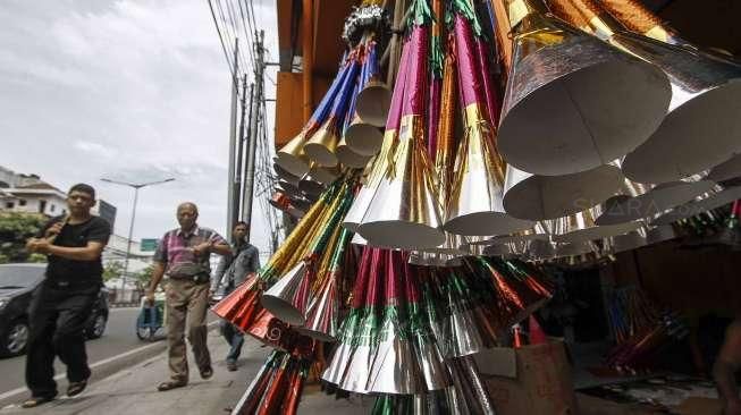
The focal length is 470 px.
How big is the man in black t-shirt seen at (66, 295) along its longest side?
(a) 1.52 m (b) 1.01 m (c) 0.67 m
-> (a)
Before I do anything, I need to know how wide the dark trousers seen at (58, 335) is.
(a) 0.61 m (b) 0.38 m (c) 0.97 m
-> (b)
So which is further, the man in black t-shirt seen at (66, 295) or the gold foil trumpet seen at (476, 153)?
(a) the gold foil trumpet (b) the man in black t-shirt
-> (b)
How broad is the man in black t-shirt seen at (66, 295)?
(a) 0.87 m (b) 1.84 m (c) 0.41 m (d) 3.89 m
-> (c)
